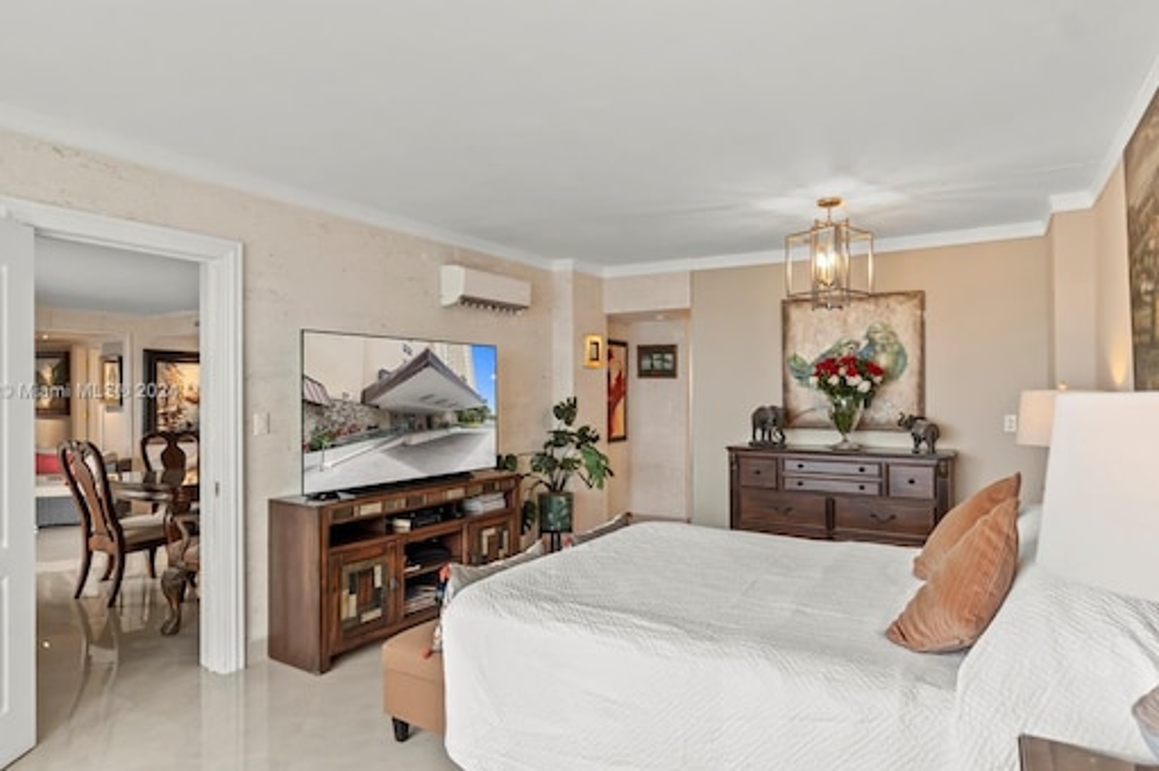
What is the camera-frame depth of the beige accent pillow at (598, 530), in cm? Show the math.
Edges: (565, 545), (633, 516)
Physical size parallel to the image plane ≈ 35.2 cm
Size in the image = √((633 - 565)² + (545 - 516)²) = 74 px
Focal length ≈ 680 px
Depth = focal length × physical size / size in the image = 680 × 35.2 / 74 = 323.5 cm
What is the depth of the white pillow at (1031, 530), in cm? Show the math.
Edges: (1032, 504), (1023, 564)
Physical size parallel to the image plane ≈ 19.9 cm
Size in the image = √((1032 - 1023)² + (564 - 504)²) = 61 px
Depth = focal length × physical size / size in the image = 680 × 19.9 / 61 = 221.8 cm
